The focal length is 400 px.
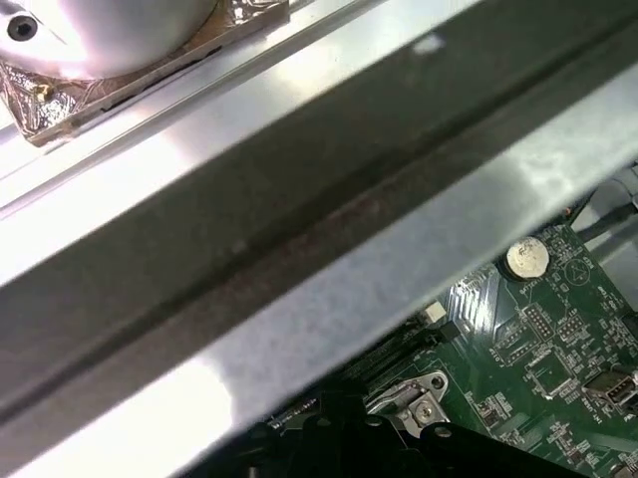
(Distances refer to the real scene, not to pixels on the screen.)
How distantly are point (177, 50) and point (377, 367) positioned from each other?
0.648 ft

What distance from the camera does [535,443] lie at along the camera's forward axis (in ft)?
0.572

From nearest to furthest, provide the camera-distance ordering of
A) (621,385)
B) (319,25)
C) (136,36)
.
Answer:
(621,385) < (136,36) < (319,25)

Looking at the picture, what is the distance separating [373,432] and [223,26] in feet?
0.710

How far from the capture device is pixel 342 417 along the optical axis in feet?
0.384

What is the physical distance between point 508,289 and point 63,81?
0.832 feet

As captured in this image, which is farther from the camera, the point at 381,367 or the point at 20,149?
the point at 20,149

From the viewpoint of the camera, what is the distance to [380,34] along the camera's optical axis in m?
0.227

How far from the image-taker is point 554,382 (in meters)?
0.179

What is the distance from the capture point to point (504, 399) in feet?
0.580

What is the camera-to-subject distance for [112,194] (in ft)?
0.689

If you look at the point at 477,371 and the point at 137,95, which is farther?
the point at 137,95

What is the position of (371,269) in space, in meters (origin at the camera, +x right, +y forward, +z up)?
(0.004, 0.031, -0.002)

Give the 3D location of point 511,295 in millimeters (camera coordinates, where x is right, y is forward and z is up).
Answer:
(91, 184, -24)

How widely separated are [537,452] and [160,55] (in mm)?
272

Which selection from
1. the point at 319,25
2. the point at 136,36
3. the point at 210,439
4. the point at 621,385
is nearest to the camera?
the point at 210,439

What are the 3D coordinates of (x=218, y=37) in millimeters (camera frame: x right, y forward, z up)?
(-56, 218, 115)

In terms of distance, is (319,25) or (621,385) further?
(319,25)

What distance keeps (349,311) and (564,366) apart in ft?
0.634

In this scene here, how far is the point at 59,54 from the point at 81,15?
27 mm

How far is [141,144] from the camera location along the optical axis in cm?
21.6

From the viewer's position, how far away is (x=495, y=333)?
18.1cm

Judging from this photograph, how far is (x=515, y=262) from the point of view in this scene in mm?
181
